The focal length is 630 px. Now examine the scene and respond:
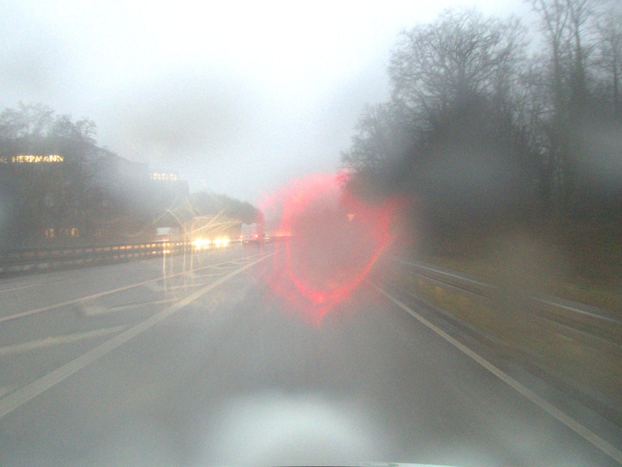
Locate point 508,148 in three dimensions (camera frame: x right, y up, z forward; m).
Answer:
(13.41, 5.48, 42.49)

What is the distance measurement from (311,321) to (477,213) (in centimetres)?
2298

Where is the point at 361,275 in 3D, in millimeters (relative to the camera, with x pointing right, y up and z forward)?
(3901, -3091, 48218)

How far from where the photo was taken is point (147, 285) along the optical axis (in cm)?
1929

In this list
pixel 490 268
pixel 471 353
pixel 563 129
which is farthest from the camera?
pixel 563 129

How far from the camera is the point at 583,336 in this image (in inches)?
249

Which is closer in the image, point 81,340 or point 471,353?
point 471,353

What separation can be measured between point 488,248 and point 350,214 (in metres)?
19.5

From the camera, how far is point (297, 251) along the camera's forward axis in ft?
88.7

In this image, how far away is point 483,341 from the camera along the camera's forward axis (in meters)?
9.24

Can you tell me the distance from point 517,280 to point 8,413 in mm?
17429

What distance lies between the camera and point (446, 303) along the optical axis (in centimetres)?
1300

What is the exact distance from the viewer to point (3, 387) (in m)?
6.46

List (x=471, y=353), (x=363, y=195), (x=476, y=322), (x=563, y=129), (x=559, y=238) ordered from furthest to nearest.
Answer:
1. (x=363, y=195)
2. (x=563, y=129)
3. (x=559, y=238)
4. (x=476, y=322)
5. (x=471, y=353)

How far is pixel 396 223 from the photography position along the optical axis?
157ft

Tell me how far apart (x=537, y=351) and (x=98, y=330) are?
6768 millimetres

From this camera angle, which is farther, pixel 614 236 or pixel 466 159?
pixel 466 159

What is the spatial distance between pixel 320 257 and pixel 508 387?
20376 millimetres

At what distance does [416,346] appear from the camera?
860 centimetres

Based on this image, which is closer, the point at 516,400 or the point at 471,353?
the point at 516,400

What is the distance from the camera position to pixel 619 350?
18.5 feet

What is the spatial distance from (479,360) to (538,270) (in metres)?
17.7

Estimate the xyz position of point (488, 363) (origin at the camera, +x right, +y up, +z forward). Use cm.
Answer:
(217, -152, 768)
